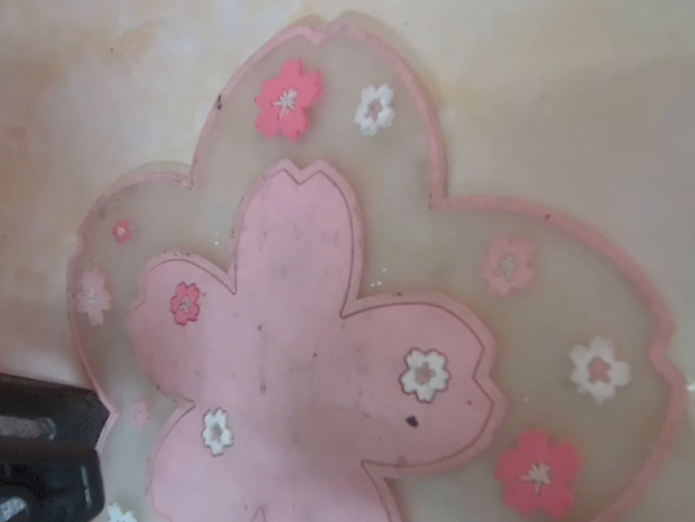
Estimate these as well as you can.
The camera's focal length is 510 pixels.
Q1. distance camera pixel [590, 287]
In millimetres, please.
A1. About 94 millimetres.

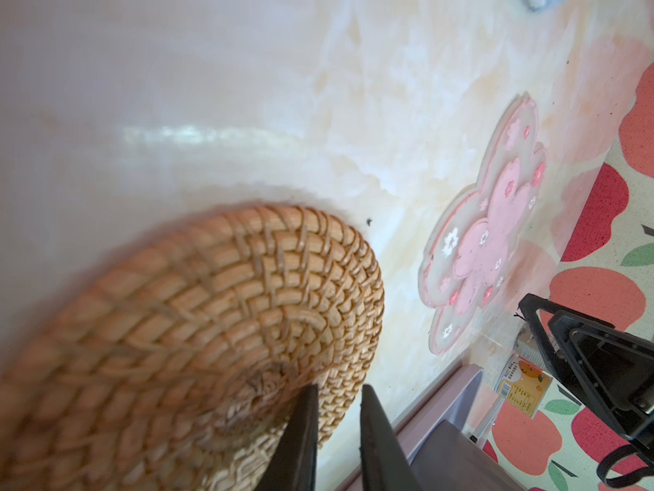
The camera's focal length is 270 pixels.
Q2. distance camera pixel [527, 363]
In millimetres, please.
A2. About 473 millimetres.

